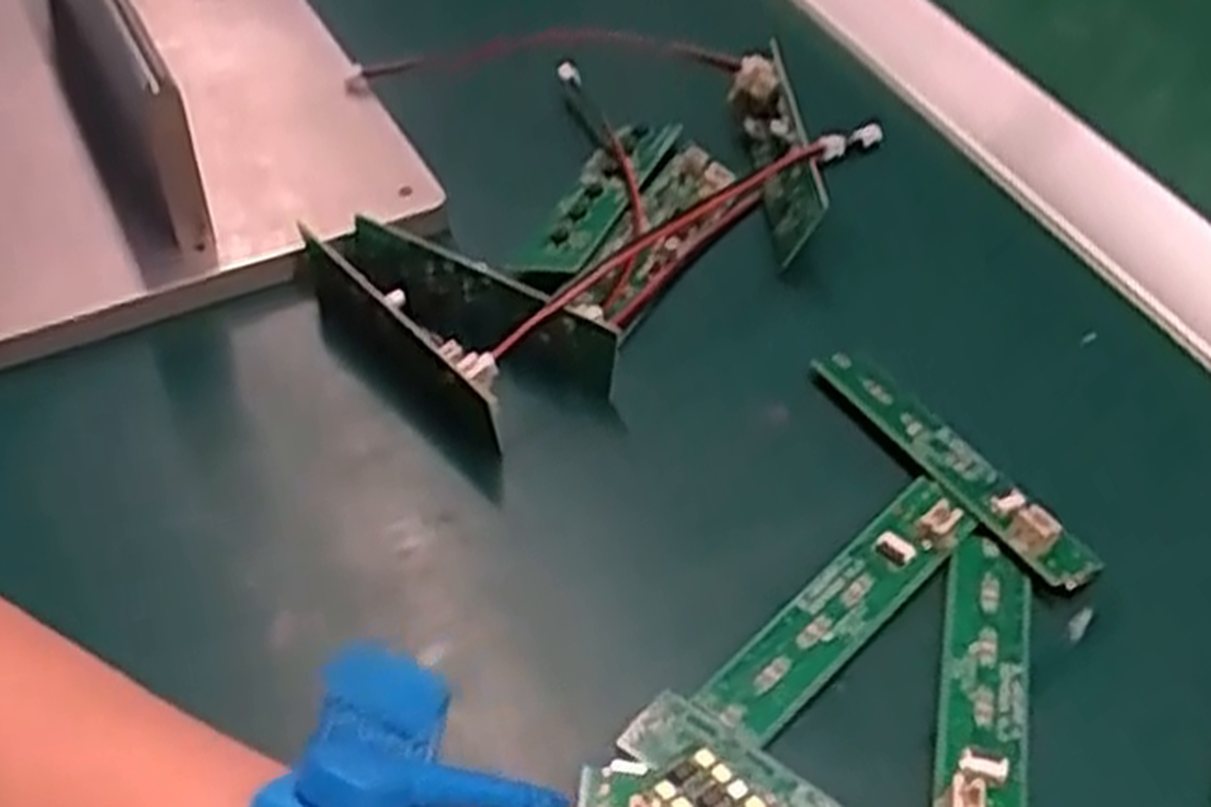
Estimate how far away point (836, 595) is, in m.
0.28
